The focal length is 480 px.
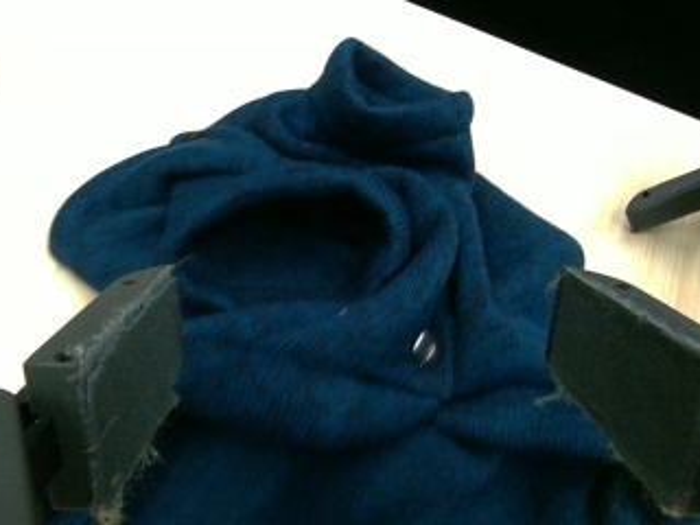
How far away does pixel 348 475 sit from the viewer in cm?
14.0

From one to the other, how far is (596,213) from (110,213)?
24.0 centimetres

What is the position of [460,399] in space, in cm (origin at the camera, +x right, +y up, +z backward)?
(3.5, -4.4, -15.4)

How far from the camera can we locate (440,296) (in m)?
0.161

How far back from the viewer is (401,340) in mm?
140

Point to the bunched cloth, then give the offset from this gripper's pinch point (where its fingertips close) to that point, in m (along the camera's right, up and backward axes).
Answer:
[353, 219], offset (-0.002, 0.023, -0.062)

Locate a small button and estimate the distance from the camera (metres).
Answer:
(425, 346), 0.155 metres

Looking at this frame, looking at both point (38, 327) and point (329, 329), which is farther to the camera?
point (38, 327)

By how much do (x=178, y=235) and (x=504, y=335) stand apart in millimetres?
113

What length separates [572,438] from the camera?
0.474 feet

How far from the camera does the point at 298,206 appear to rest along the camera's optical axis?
172mm

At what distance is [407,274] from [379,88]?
9.1 cm

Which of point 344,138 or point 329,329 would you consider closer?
point 329,329

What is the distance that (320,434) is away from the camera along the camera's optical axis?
12.9cm

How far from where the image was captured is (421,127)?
0.169 m

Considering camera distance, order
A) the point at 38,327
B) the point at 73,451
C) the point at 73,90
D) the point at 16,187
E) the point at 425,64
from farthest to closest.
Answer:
the point at 425,64 > the point at 73,90 > the point at 16,187 > the point at 38,327 > the point at 73,451

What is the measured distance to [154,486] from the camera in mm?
138

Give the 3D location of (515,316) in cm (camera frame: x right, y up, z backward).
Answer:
(6.1, -2.0, -18.0)

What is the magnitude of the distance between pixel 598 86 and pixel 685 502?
32.3cm
